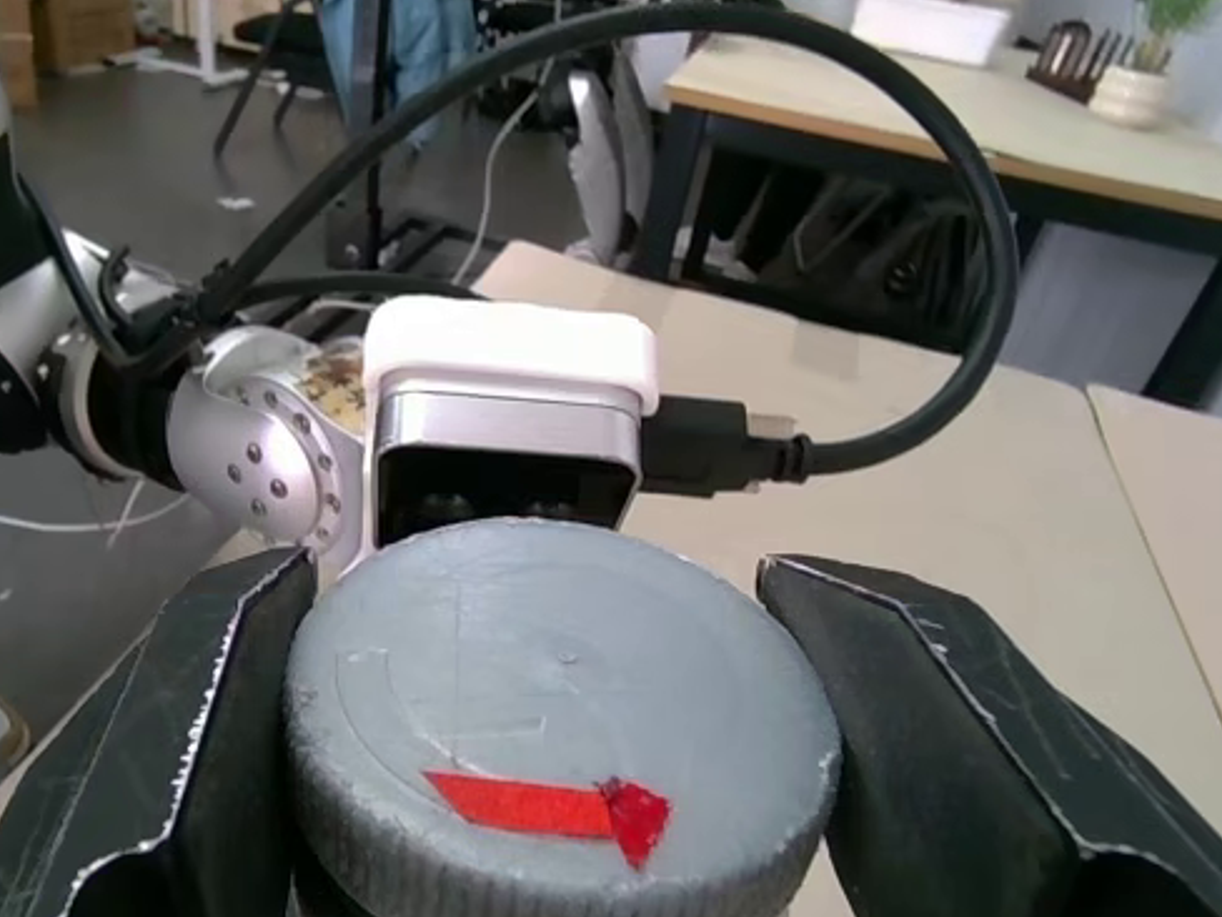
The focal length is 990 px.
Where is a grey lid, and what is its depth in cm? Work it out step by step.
Position in the image: (554, 655)
Opposite edges: (291, 751), (837, 751)
Apparent size = 837 − 291 = 546 px
Physical size ≈ 4.3 cm
Depth = focal length × physical size / apparent size = 990 × 4.3 / 546 = 7.8 cm
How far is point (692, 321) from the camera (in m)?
0.64
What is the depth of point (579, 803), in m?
0.07
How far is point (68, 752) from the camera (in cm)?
6.5
